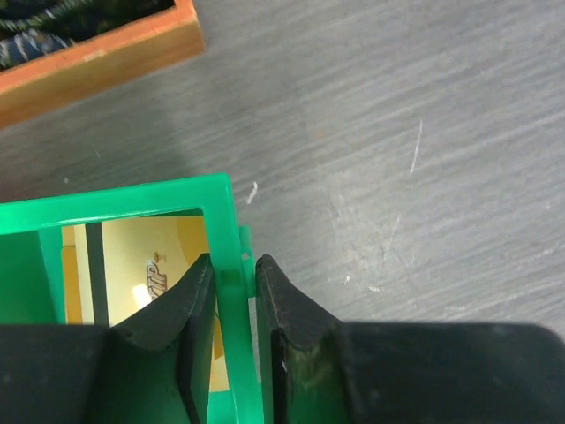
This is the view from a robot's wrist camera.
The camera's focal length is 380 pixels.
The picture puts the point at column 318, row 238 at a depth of 21.7 cm.
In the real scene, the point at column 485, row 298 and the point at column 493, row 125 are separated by 9.8 cm, point to point.
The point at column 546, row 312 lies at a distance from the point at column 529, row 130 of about 10.7 cm.
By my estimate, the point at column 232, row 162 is 20.7 cm from the camera.
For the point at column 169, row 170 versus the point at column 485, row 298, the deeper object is the point at column 485, row 298.
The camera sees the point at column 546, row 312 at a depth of 24.0 cm.
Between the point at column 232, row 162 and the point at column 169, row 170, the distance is 3.5 cm.
